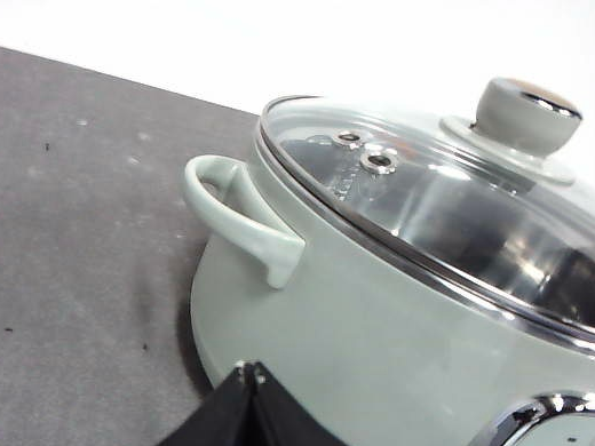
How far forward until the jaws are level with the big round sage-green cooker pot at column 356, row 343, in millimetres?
60 mm
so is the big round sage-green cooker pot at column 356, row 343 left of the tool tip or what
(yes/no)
No
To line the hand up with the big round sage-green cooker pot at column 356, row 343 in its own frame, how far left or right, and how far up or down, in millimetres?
Right: 40 mm and down: 21 mm
